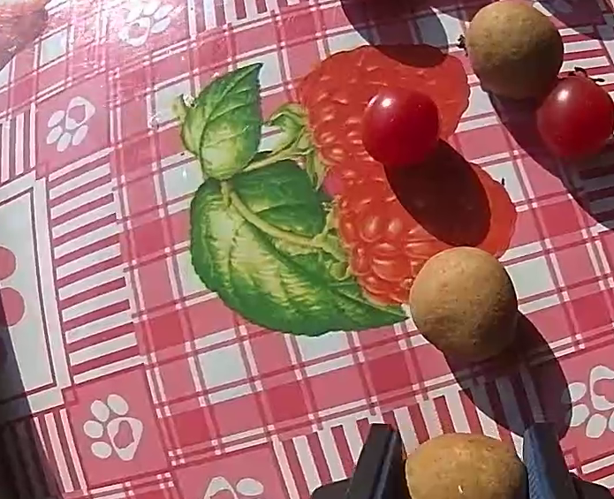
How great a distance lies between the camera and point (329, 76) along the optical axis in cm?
14.1

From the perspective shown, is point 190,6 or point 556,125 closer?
point 556,125

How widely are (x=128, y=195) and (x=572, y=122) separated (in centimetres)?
11.5

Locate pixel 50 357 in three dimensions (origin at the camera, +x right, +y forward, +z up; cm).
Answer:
(-7.3, 13.7, -2.7)

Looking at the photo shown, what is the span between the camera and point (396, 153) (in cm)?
12.5

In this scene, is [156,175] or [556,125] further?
[156,175]

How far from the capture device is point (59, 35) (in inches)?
6.17

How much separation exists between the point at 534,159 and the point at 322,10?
7.3 centimetres

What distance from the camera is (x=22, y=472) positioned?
13.2 cm

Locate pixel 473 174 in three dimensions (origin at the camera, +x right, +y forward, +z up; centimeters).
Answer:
(4.1, 12.9, 1.9)

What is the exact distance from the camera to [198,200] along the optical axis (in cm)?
13.8

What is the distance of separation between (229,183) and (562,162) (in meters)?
0.085

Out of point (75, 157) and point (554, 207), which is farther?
point (75, 157)

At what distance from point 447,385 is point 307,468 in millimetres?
39

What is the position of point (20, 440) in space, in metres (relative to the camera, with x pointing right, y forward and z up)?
(-0.086, 0.134, -0.050)

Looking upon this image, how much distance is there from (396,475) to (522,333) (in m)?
0.046

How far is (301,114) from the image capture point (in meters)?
0.139

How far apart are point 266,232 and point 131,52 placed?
0.073 meters

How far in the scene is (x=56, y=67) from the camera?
154 millimetres

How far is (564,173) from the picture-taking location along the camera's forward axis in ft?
0.411

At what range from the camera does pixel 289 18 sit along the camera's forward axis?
0.481 feet
